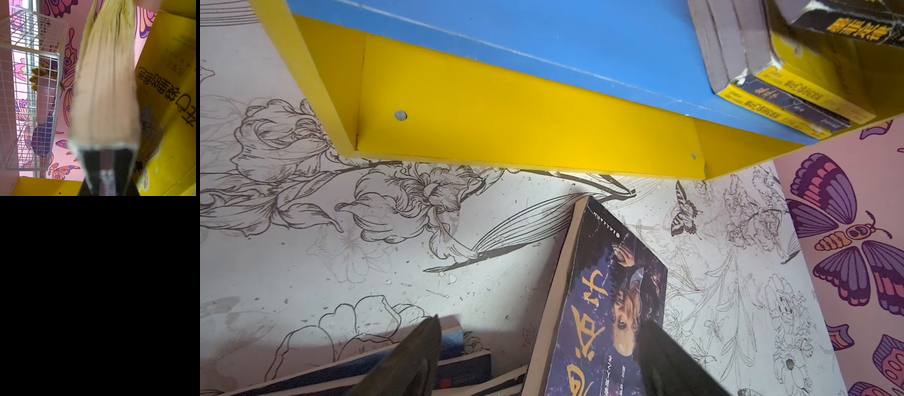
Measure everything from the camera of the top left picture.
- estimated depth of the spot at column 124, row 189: 6.4 cm
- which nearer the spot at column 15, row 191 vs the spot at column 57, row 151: The spot at column 15, row 191
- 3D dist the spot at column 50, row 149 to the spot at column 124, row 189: 24.7 cm
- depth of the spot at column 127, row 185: 6.2 cm
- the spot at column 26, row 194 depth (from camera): 40.1 cm
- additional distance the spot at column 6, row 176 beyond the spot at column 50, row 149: 5.6 cm
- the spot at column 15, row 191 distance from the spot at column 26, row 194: 3.3 cm
